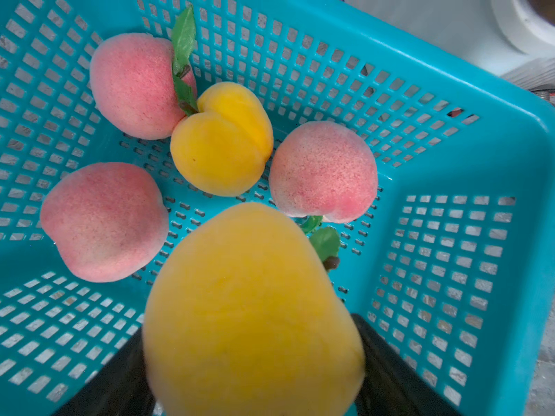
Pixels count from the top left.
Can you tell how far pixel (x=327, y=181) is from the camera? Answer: about 6.1 inches
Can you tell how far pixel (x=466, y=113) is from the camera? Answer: about 6.1 inches
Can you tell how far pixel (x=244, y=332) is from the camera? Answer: about 2.6 inches
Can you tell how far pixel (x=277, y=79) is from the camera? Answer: about 7.2 inches
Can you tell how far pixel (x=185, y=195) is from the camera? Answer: about 8.4 inches
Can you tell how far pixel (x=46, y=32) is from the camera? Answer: about 5.4 inches
